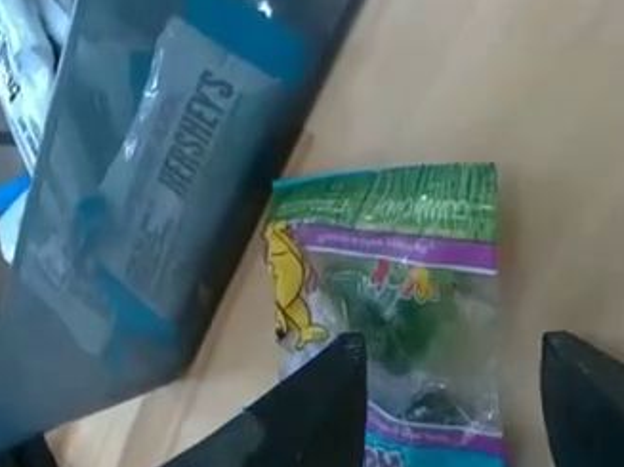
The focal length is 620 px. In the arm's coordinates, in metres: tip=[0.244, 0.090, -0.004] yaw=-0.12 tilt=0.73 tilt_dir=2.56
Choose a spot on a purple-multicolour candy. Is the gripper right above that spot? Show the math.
Purple-multicolour candy: at (392, 351)
Going straight down, the gripper lands at: (466, 356)
Offset right in the image ≈ -0.015 m
Offset up in the image ≈ 0.000 m
Image right, in the arm's axes = (cos(yaw), sin(yaw)) = (cos(-0.12), sin(-0.12)) = (0.993, -0.120)
Image up, in the arm's axes = (-sin(yaw), cos(yaw)) = (0.120, 0.993)
Move = offset right × image right + offset up × image up = -0.015 × (0.993, -0.120) + 0.000 × (0.120, 0.993) = (-0.015, 0.002) m
Goal = tip + move = (0.244, 0.090) + (-0.015, 0.002) = (0.229, 0.092) m
Distance to move = √((-0.015)² + 0.002²) = 0.015 m
Lined up (within 0.02 m)? 0.015 < 0.02, so yes
